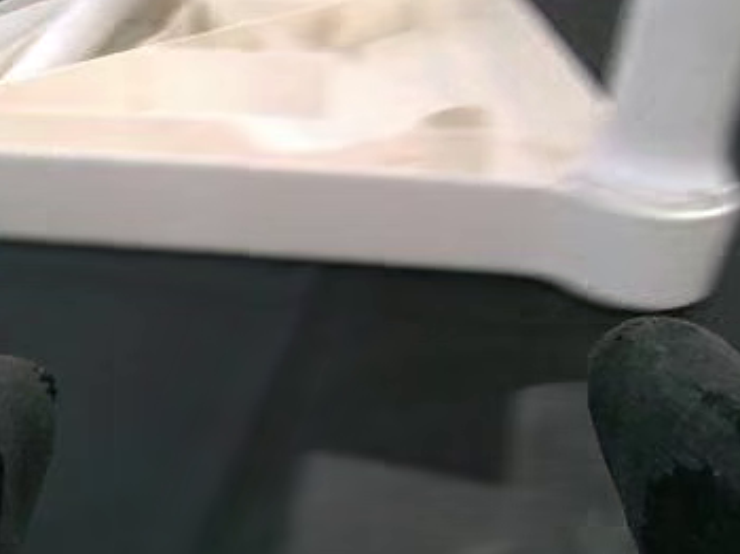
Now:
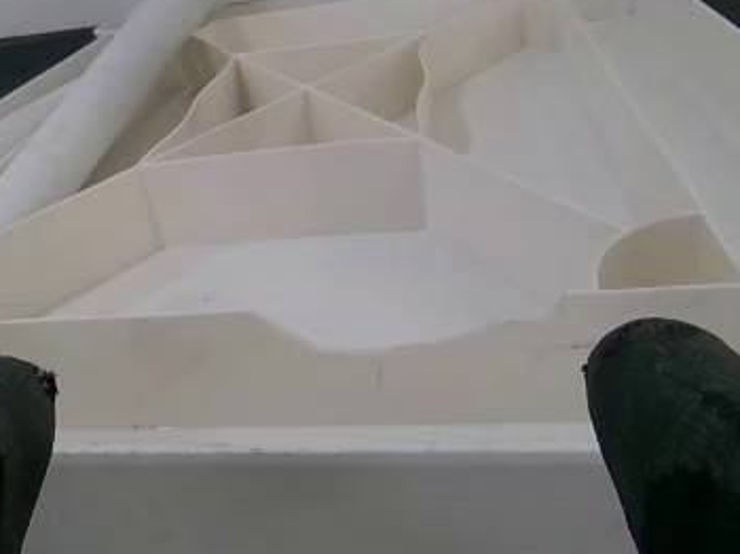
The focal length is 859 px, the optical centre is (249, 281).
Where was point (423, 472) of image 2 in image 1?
[317, 180]
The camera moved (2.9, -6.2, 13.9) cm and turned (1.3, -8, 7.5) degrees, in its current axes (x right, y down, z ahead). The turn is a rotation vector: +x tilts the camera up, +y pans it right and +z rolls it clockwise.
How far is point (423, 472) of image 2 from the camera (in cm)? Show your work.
Match in image 1: (317, 180)
Lens distortion: small
Corrected for the turn = (317, 180) rotated by (-1.3, 8, -7.5) degrees = (426, 182)
Disparity in y = 182 - 472 = -290 px
Pixels from centre = 182 - 281 = -99 px
Depth = (focal length * move down - pixels from centre * move ahead) / disparity = (859 * (-6.2) - (-99) * 13.9) / (-290) = (-5325.8 - (-1376.1)) / (-290) = -3949.7 / (-290) = 13.6 cm
